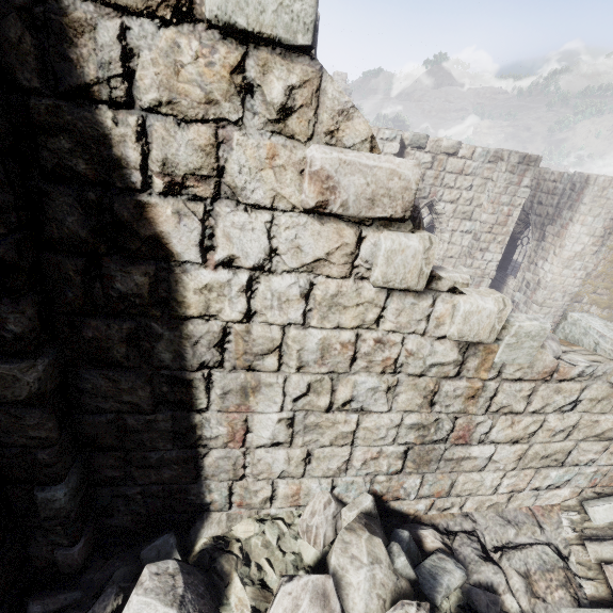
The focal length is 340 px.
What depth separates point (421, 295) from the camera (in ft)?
8.55

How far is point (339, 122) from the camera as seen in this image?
1977 millimetres

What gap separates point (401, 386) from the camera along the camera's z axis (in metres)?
2.99

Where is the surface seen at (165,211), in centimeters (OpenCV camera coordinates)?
(-84, -57, 203)

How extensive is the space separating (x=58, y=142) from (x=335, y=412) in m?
2.67

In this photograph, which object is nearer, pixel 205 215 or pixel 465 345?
pixel 205 215

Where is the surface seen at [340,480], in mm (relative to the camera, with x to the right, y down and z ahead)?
(339, 1730, 3403)

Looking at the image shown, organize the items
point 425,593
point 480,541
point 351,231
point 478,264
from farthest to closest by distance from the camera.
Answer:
point 478,264, point 480,541, point 425,593, point 351,231

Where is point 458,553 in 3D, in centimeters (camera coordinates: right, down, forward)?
(160, 260, 360)

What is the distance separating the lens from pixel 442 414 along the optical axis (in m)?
3.24

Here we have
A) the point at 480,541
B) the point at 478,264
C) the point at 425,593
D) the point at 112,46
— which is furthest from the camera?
the point at 478,264

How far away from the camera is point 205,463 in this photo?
2.98 meters

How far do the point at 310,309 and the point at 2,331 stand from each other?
1.84m

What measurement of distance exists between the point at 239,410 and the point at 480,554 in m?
3.09

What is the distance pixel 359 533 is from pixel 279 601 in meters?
0.81

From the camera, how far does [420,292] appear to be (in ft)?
8.50

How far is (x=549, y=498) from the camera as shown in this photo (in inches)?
166

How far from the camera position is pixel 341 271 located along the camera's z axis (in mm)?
2403

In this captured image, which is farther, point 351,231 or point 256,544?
point 256,544

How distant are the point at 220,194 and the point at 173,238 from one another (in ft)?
1.31

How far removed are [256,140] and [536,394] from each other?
3370 millimetres

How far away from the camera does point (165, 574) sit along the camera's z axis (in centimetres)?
247

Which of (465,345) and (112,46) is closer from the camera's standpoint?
(112,46)
